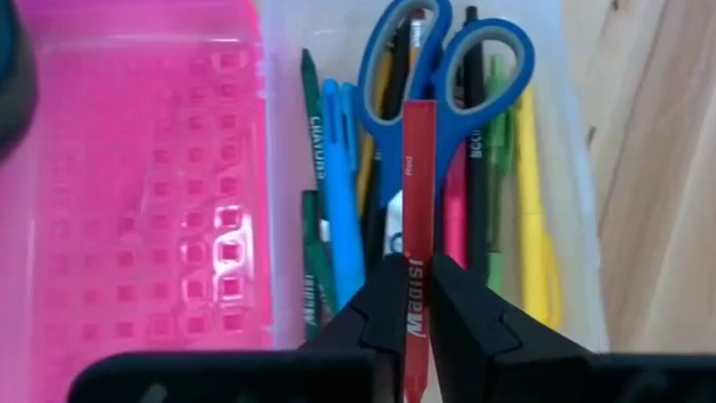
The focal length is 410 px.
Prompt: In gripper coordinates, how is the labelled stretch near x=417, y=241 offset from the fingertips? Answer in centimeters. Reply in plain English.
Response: Head 0.2 centimeters to the left, 1.5 centimeters up and 1.1 centimeters back.

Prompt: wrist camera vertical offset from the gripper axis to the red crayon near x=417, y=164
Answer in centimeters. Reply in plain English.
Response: That's 3.4 centimeters up, gripper frame.

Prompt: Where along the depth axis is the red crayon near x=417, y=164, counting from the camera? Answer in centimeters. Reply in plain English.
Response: 8.8 centimeters or so.

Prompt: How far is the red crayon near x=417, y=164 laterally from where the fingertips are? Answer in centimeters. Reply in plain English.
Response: About 0.3 centimeters to the left, I think.

